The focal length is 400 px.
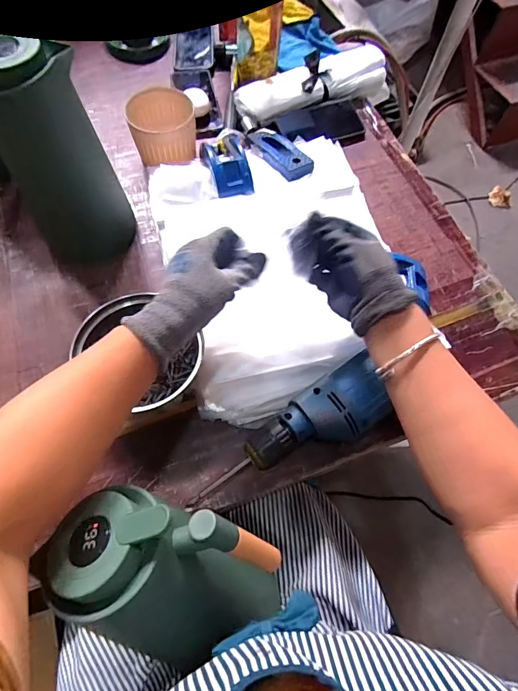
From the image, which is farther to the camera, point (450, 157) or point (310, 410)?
point (450, 157)

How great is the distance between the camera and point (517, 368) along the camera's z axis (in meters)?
0.54

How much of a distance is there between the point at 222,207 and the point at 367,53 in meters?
0.48

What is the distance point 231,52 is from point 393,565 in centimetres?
123.8

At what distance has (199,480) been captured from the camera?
461mm

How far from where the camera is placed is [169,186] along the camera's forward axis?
59.7 cm

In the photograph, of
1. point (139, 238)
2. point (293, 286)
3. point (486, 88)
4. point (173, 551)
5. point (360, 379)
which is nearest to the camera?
point (173, 551)

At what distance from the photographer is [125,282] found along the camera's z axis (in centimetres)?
57.5

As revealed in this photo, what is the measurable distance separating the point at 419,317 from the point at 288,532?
1.060ft

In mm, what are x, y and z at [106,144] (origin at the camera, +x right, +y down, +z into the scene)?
(-267, -353, 695)

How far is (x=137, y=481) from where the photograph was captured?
1.513 feet

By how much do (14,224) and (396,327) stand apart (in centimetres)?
58.7

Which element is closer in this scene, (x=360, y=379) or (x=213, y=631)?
(x=213, y=631)

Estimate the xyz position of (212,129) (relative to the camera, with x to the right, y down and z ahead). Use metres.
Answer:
(-0.084, -0.392, 0.720)

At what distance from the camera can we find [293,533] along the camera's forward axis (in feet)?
1.68

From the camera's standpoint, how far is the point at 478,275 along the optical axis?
602 mm

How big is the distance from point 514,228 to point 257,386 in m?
1.69

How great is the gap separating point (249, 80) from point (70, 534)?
798mm

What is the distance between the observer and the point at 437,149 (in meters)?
1.86

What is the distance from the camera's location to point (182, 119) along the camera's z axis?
24.67 inches

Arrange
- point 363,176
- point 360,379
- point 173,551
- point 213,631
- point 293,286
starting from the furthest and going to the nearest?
1. point 363,176
2. point 293,286
3. point 360,379
4. point 213,631
5. point 173,551

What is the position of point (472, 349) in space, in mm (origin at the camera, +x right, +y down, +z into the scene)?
(296, 6, 548)

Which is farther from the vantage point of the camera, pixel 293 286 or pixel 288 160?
pixel 288 160
